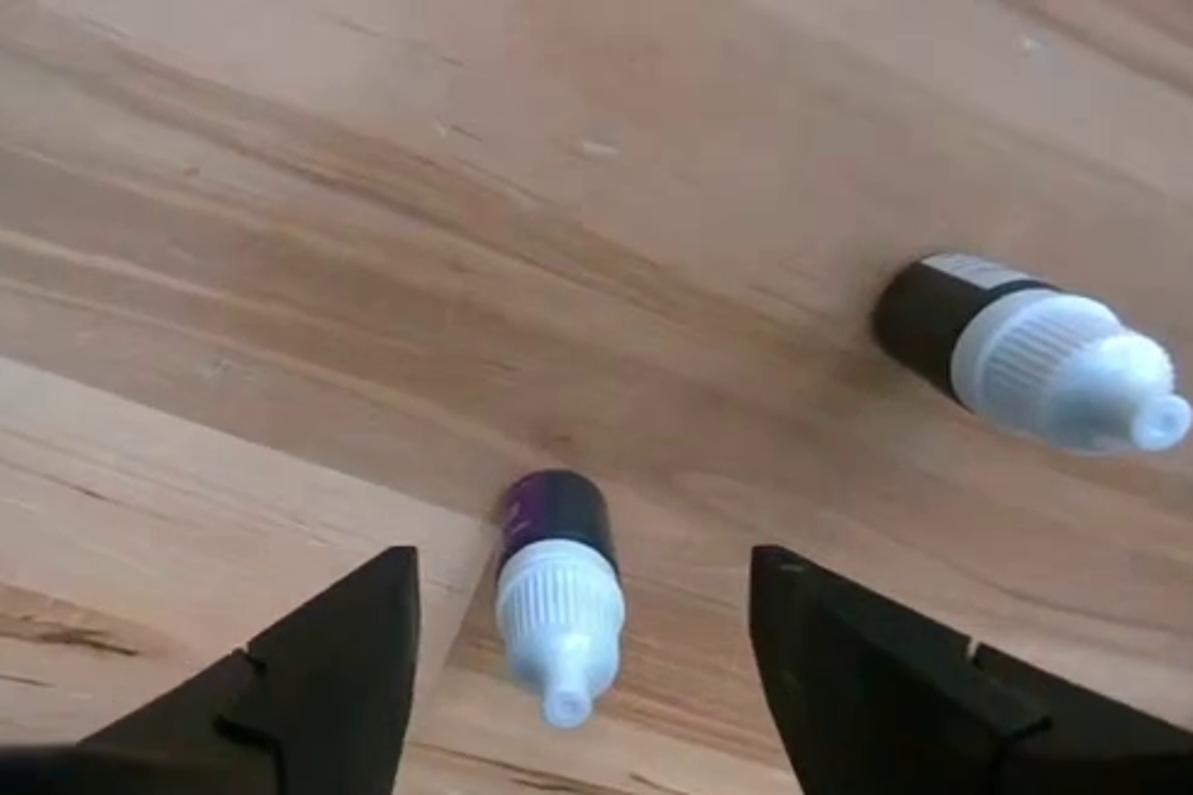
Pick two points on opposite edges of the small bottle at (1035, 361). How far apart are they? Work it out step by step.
Real span ≈ 1.7 cm
Opposite edges: (1010, 427), (1063, 290)
Span in the image = √((1063 − 1010)² + (427 − 290)²) = 147 px
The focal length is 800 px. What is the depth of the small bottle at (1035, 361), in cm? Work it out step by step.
Depth = focal length × real span / span in the image = 800 × 1.7 / 147 = 9.3 cm
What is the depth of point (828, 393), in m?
0.129
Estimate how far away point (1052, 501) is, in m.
0.136
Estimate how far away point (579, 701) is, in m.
0.098
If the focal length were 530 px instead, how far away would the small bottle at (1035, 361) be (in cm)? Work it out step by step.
Depth = focal length × real span / span in the image = 530 × 1.7 / 147 = 6.1 cm
